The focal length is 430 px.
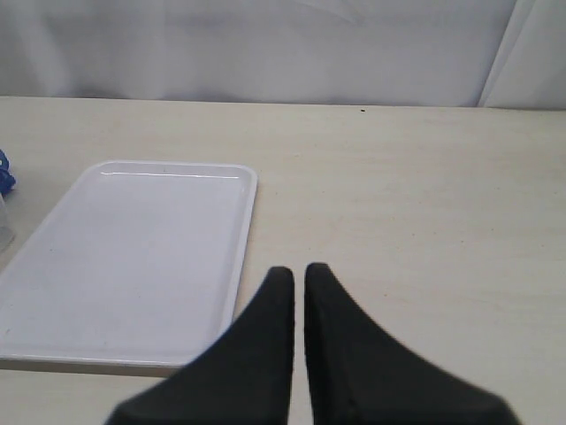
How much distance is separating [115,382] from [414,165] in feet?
1.266

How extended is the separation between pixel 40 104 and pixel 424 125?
561mm

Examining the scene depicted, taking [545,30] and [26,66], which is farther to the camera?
[26,66]

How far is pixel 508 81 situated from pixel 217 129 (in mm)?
424

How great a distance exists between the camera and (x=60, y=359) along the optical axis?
0.298 meters

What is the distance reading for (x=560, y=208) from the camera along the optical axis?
449mm

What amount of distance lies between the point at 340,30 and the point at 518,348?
18.30 inches

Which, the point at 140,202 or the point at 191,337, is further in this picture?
the point at 140,202

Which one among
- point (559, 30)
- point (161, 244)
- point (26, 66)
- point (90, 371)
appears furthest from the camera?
point (26, 66)

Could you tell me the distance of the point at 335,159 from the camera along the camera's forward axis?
20.73 inches

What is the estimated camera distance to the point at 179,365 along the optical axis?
11.66 inches

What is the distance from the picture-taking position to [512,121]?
62.6cm

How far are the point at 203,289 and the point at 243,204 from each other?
4.56 inches

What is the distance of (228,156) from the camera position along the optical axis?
1.742ft

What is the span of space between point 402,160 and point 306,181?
0.129 m

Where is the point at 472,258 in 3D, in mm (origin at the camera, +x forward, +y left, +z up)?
(384, -167, -56)

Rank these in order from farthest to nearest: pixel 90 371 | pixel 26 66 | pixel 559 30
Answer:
pixel 26 66
pixel 559 30
pixel 90 371

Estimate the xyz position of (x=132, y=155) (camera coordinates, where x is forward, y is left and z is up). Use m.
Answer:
(0.529, 0.181, 0.047)

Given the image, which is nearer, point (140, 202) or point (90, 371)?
point (90, 371)

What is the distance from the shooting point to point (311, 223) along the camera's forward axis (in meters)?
0.422

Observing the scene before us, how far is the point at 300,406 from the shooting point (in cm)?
27.6

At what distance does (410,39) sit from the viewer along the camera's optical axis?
2.024 feet

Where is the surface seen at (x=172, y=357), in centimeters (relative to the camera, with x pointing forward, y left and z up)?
(30.2, 7.5, -11.2)
